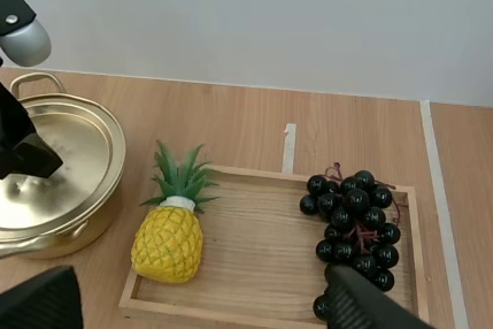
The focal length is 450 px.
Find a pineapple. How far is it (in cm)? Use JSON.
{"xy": [167, 246], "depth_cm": 36.7}
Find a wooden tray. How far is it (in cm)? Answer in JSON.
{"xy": [256, 284], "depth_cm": 40.6}
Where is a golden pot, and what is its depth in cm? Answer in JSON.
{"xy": [35, 217], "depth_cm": 37.7}
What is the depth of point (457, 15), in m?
0.460
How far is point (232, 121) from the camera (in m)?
0.539
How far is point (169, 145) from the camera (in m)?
0.517
